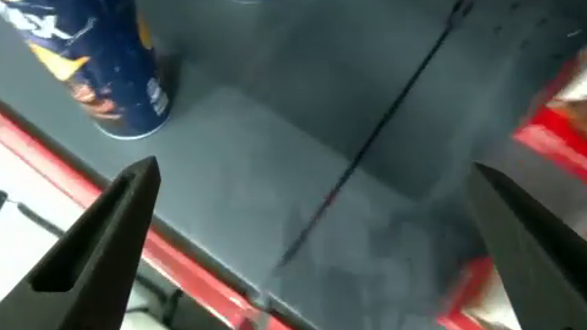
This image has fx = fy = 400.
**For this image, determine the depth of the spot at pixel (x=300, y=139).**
Approximately 33.6cm.

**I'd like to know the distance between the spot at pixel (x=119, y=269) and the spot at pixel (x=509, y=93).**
Approximately 36.4cm.

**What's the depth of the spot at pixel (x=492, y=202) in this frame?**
Approximately 10.7cm.

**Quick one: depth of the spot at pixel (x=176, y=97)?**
Approximately 34.8cm.

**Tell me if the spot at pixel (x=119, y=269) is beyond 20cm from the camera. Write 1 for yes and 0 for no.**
0

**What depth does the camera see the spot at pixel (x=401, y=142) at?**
Approximately 33.9cm.

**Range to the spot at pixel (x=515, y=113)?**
Approximately 35.2cm.

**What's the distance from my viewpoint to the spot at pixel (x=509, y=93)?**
Approximately 35.8cm.

